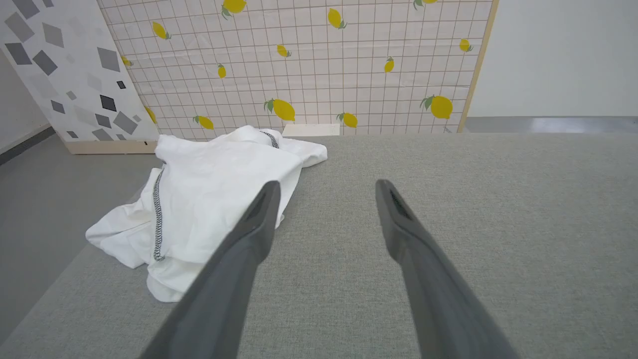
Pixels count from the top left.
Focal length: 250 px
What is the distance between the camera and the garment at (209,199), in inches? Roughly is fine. 9 in
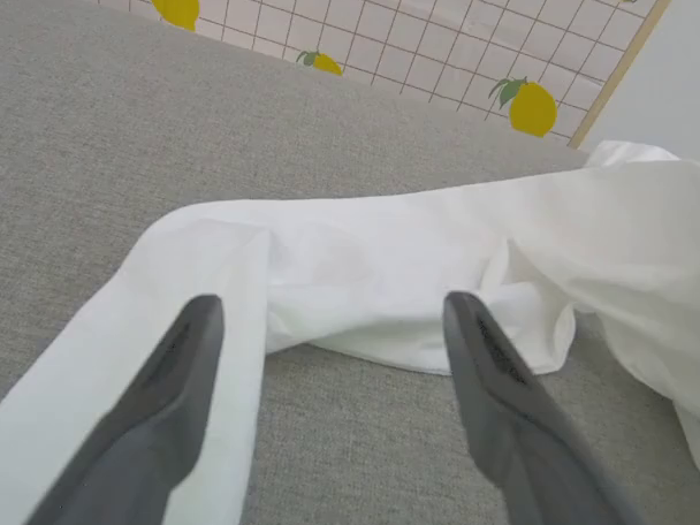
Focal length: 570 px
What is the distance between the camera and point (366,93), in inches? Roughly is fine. 15 in
